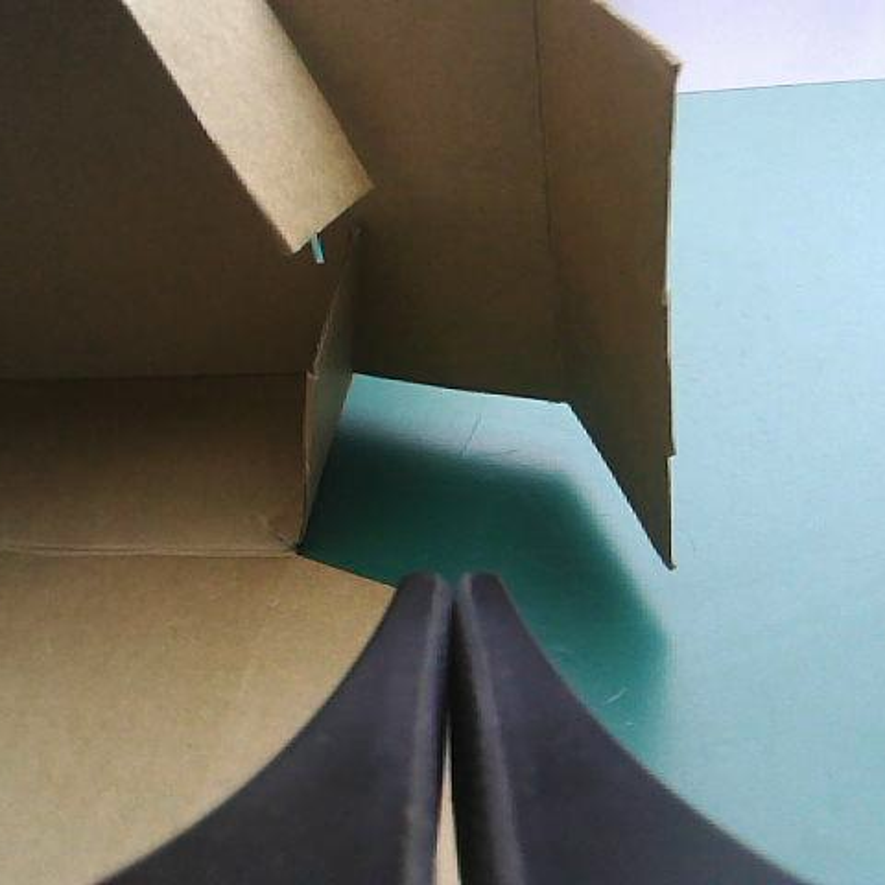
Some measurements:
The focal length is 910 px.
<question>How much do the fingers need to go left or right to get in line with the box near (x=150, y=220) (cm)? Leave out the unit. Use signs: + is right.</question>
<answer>-11.3</answer>
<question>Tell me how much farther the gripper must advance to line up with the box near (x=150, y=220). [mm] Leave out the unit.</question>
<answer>249</answer>
